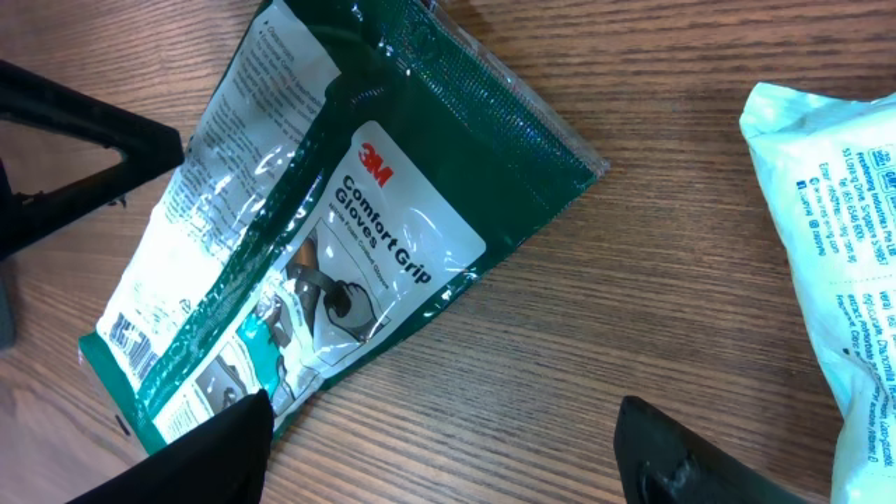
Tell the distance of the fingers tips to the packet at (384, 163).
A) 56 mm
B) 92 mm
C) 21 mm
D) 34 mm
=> B
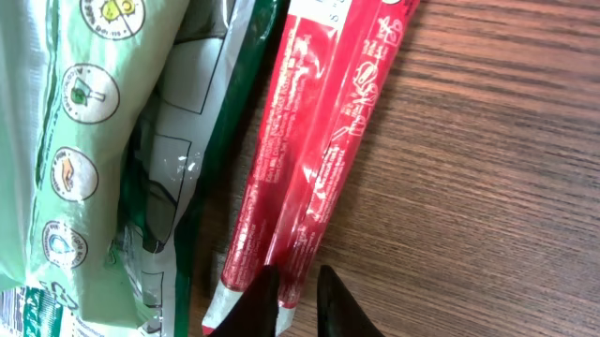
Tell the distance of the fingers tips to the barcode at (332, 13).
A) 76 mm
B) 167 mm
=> A
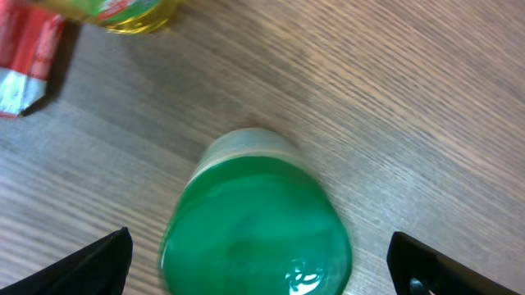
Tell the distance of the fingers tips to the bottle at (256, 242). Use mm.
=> 13 mm
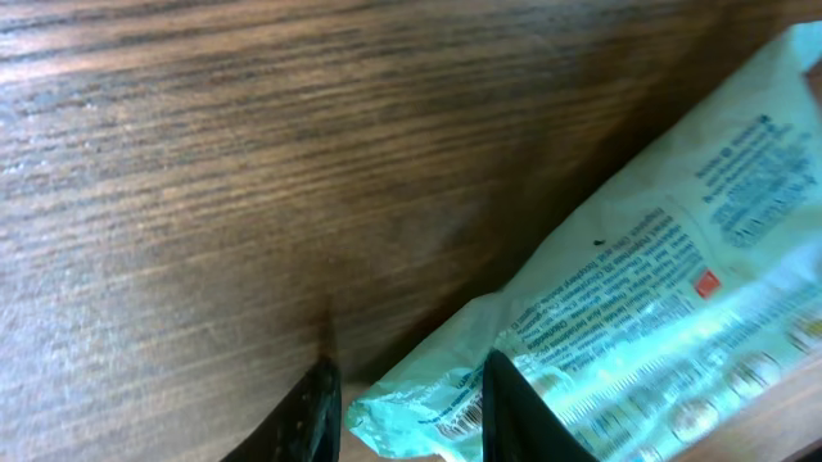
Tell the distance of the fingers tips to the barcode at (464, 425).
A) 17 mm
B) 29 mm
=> A
